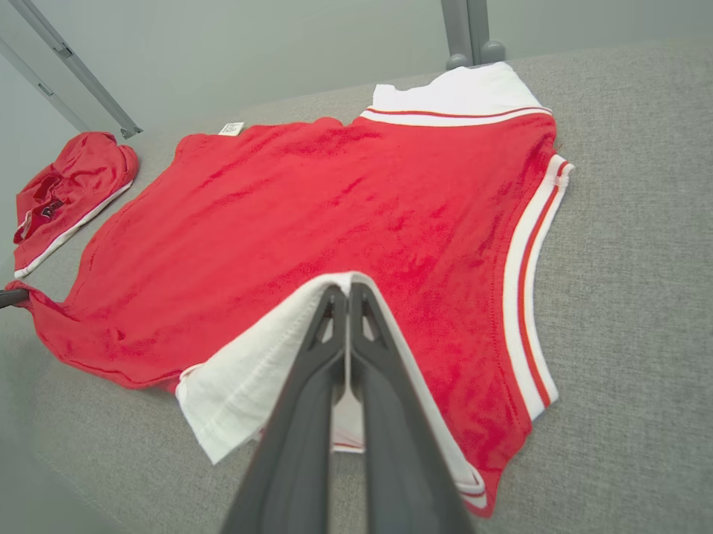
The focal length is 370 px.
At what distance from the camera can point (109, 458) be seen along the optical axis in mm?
250

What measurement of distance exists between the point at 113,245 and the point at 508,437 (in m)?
0.39

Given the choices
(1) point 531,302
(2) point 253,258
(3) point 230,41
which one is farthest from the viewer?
(3) point 230,41

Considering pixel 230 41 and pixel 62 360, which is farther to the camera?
pixel 230 41

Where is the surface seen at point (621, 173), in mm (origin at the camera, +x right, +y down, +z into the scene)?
(158, -56, 224)

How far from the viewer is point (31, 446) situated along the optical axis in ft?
0.97

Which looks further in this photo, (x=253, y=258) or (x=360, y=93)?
(x=360, y=93)

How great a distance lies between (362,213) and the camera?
26.5cm

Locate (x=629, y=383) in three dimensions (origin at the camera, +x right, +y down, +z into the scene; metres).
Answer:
(0.118, 0.051, 0.164)

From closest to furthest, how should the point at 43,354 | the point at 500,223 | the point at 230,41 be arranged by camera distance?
the point at 500,223 → the point at 43,354 → the point at 230,41

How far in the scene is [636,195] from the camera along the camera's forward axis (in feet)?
0.70

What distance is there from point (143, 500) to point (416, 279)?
0.22m

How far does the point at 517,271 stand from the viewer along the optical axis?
0.20 meters

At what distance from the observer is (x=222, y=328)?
0.25 metres

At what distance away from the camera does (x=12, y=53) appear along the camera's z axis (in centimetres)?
79.5

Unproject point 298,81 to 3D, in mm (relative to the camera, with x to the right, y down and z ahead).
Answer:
(-123, -399, 775)

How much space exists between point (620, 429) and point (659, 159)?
0.16 metres

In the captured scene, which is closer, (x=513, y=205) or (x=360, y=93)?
(x=513, y=205)

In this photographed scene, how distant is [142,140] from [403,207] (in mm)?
520

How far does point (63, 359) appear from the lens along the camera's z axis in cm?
29.5

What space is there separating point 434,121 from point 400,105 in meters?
0.05

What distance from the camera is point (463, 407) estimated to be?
0.568 ft

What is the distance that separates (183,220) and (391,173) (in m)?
0.21
